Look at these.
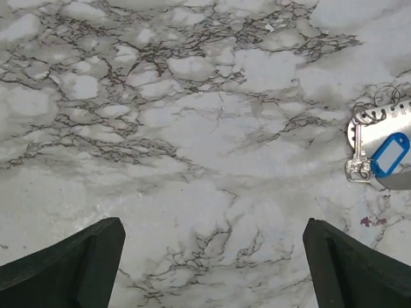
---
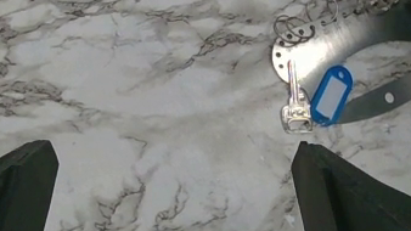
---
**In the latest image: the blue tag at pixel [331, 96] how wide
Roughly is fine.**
0.02 meters

